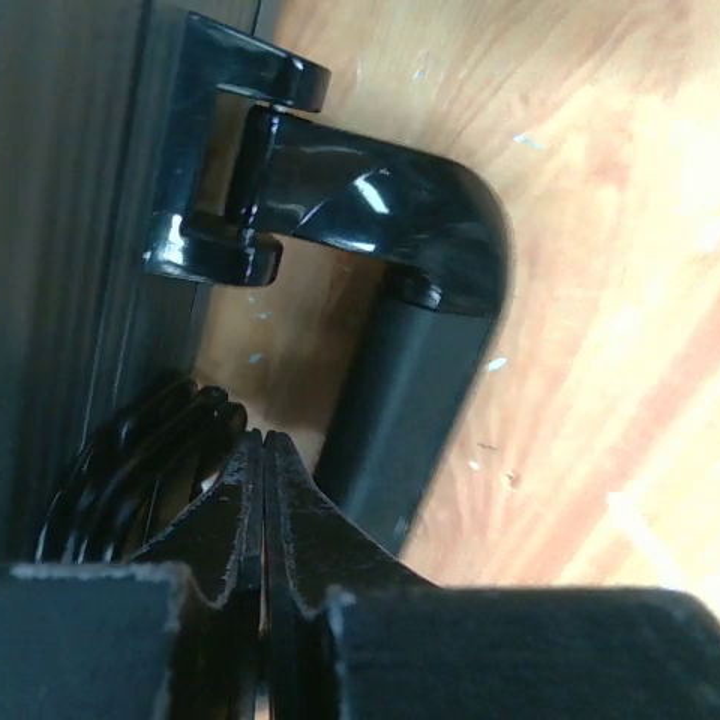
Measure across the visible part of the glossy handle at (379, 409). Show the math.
Physical size ≈ 2.3 cm
Endpoints: (341, 394), (447, 435)
Apparent size = √((447 - 341)² + (435 - 394)²) = 114 px
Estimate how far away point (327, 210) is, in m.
0.101
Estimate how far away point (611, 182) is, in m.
0.122
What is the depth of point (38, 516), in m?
0.091
